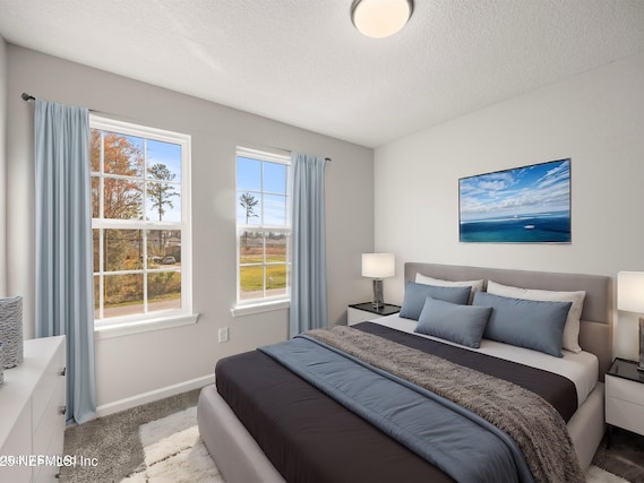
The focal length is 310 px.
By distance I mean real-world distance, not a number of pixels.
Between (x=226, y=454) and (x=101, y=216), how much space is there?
2.06 m

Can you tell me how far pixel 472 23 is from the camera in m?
1.84

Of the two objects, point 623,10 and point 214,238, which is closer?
point 623,10

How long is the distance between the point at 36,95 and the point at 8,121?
26 cm

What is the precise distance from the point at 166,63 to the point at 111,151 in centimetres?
88

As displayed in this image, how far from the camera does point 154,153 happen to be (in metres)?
2.83

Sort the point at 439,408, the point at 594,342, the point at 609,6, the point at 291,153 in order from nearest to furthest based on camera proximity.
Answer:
the point at 439,408, the point at 609,6, the point at 594,342, the point at 291,153

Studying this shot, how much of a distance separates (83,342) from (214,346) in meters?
1.02

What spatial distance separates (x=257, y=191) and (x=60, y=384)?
2232mm

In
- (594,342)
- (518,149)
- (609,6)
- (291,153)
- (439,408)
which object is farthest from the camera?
(291,153)

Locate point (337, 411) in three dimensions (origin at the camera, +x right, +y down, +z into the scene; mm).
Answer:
(80, 815, 1485)

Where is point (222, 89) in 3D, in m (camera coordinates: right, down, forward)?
(-0.86, -1.32, 2.74)

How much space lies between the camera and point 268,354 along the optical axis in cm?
218

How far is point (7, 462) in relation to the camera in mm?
984

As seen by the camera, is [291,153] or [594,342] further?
[291,153]

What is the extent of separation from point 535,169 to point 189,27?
2872 millimetres

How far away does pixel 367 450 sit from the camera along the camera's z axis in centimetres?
121

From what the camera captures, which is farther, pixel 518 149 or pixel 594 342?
pixel 518 149

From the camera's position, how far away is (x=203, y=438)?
6.90ft

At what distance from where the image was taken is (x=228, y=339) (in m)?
3.10

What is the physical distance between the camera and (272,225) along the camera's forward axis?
138 inches

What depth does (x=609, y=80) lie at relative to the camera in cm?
224

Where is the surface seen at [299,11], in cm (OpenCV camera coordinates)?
(-13, -133, 180)
